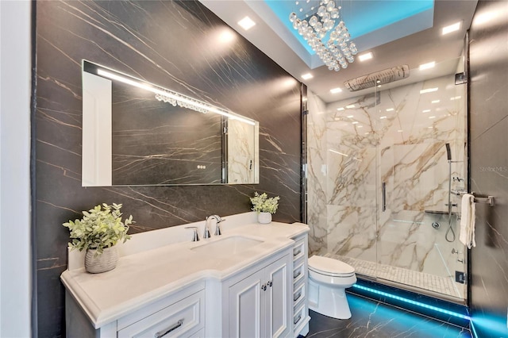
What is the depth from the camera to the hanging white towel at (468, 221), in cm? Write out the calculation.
Edge pixels: (467, 193), (467, 248)
Actual span parallel to the image plane: about 38.9 cm
Span in the image = 248 - 193 = 55 px
Focal length: about 230 px
Distance from the camera = focal length * actual span / span in the image = 230 * 38.9 / 55 = 162.7 cm
